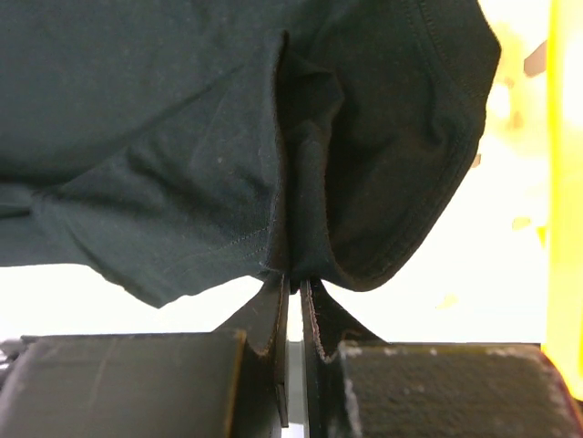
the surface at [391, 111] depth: 0.167 meters
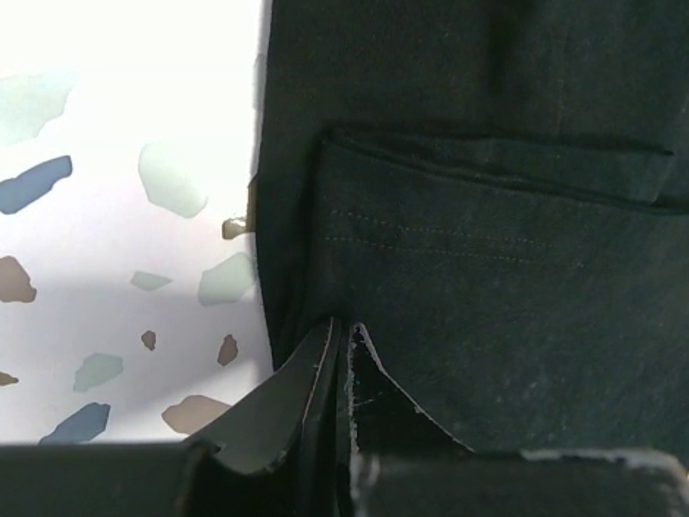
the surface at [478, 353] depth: 0.185 meters
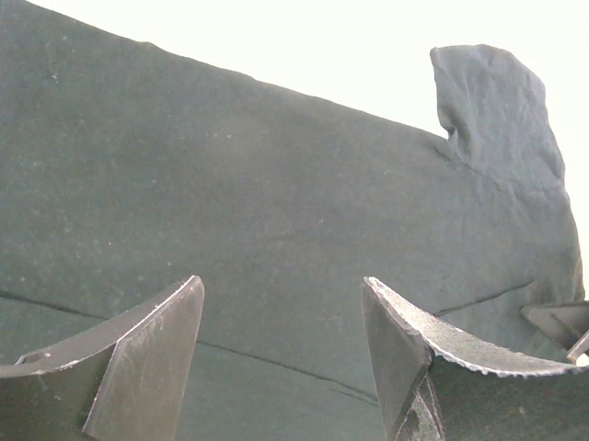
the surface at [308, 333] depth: 0.328 meters
